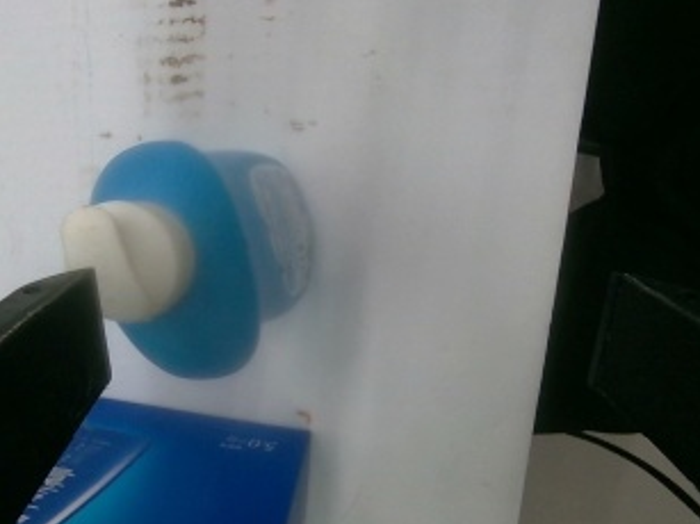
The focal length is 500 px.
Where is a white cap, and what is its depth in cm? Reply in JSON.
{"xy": [126, 240], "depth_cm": 12.5}
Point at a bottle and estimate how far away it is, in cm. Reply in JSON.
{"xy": [190, 233], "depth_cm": 14.4}
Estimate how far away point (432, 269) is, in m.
0.30
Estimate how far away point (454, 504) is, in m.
0.32
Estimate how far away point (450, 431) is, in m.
0.32
